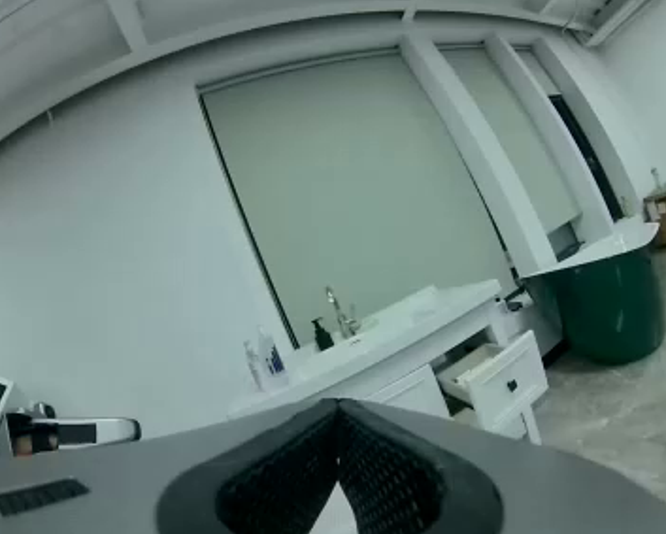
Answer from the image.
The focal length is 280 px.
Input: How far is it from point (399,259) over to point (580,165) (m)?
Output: 1.80 m
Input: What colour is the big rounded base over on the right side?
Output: Dark green
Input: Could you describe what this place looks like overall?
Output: It's a bright room with white walls and large windows covered by pale blinds. A white vanity with a sink and tap stands below the windows, with some bottles on top. A large rounded piece with a white top stands to the right, and dark gripper fingers show at the bottom of the view.
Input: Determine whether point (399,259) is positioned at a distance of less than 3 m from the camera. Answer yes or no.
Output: yes
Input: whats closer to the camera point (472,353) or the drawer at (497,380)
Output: the drawer at (497,380)
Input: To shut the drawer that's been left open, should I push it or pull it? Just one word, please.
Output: Push
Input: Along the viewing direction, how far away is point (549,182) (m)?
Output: 1.90 m
